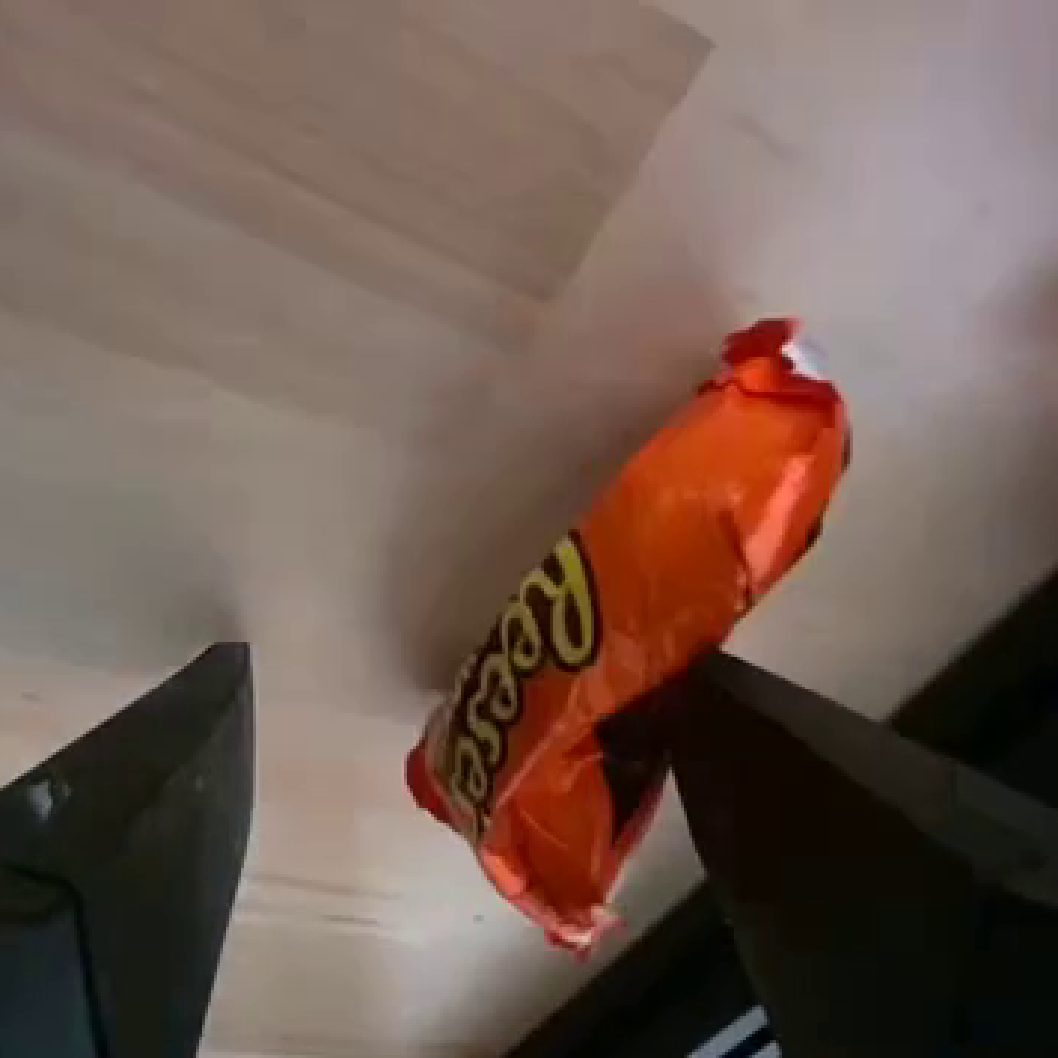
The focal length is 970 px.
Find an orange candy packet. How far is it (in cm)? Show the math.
Location: (536, 759)
Endpoints: (490, 876), (783, 322)
Span in pixels = √((783 - 490)² + (876 - 322)²) = 627 px
Actual span ≈ 6.2 cm
Depth = focal length × actual span / span in pixels = 970 × 6.2 / 627 = 9.6 cm
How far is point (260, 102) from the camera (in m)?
0.077
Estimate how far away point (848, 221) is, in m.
0.090
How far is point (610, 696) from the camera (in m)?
0.092
